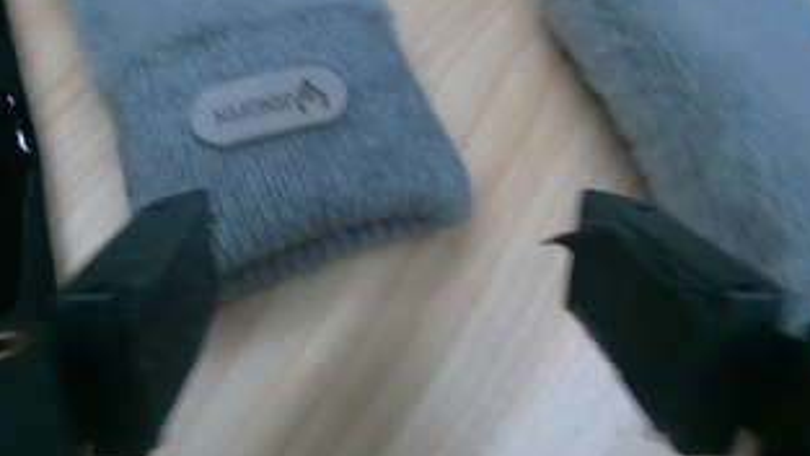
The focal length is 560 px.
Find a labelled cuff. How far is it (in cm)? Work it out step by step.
Pixel: (275, 148)
Edge pixels: (129, 194), (423, 95)
Apparent span = sqrt((423 - 129)**2 + (194 - 95)**2) = 310 px
Real span ~ 8.1 cm
Depth = focal length * real span / apparent span = 560 * 8.1 / 310 = 14.6 cm
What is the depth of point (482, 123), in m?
0.175
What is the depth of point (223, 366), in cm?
14.3
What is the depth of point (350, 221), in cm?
14.0
